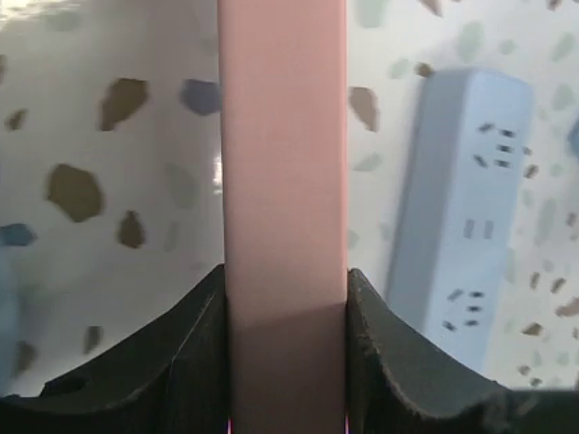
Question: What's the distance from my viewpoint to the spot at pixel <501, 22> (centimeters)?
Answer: 24.0 cm

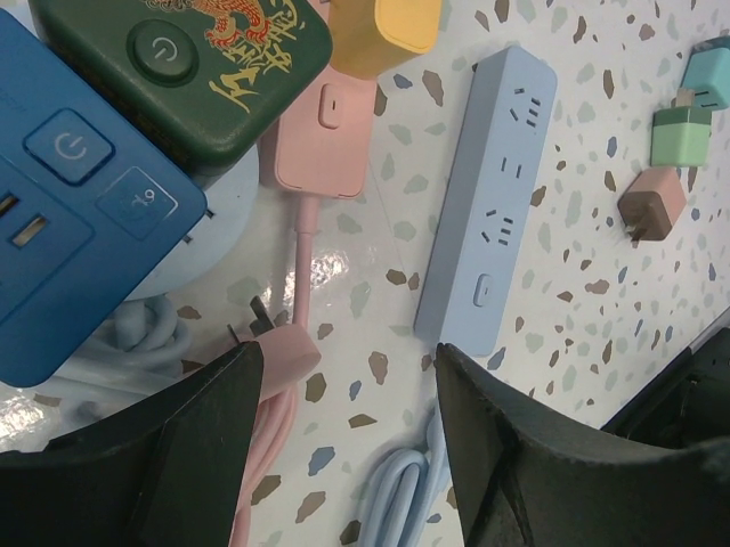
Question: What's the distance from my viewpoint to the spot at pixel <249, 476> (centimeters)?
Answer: 19.7 cm

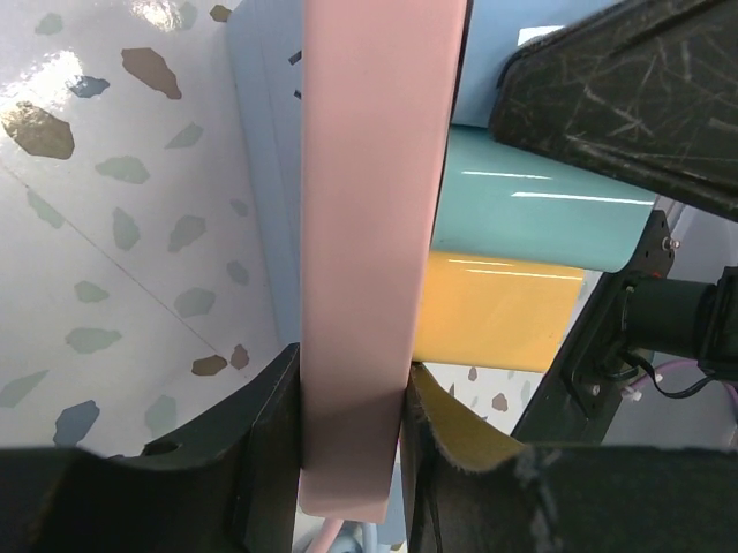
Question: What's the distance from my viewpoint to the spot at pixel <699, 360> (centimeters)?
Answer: 33.3 cm

